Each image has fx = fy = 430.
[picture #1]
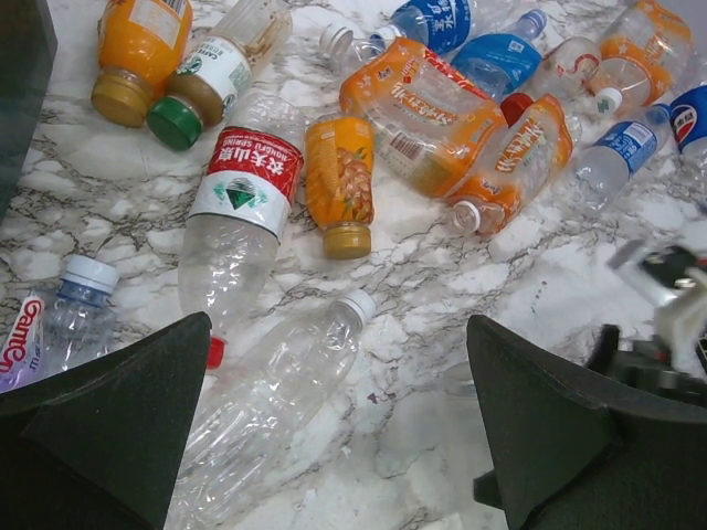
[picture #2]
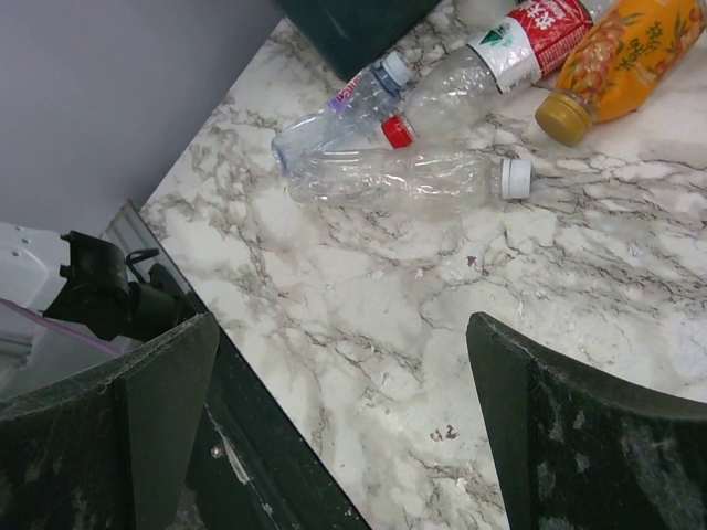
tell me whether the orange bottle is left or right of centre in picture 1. Left
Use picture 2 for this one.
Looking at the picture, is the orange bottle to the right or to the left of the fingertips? Right
